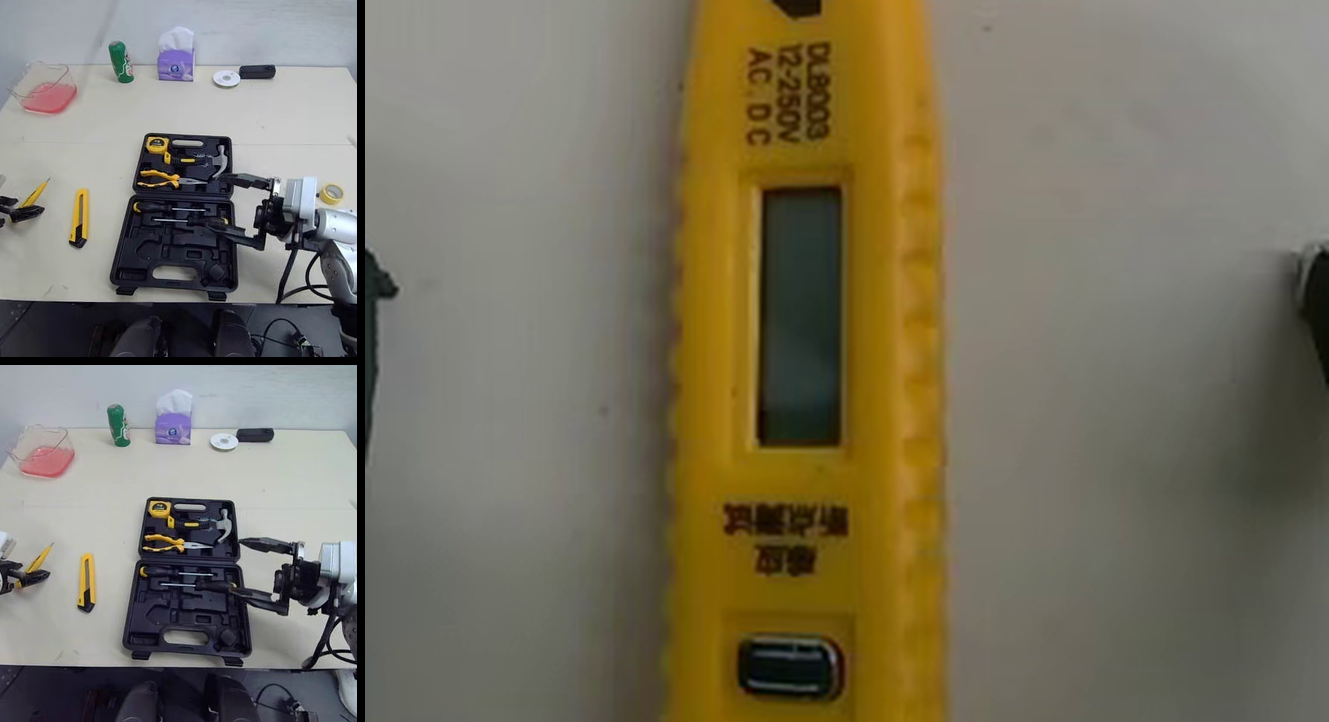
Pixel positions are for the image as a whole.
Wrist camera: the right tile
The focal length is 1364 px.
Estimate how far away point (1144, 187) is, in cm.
9.8
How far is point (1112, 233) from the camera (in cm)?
9.7
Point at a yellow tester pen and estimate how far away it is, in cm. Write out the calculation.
Pixel: (801, 429)
Endpoints: (680, 217), (940, 217)
Size in pixels = 940 - 680 = 260 px
True size ≈ 1.7 cm
Distance = focal length × true size / size in pixels = 1364 × 1.7 / 260 = 8.9 cm
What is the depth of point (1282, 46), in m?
0.099
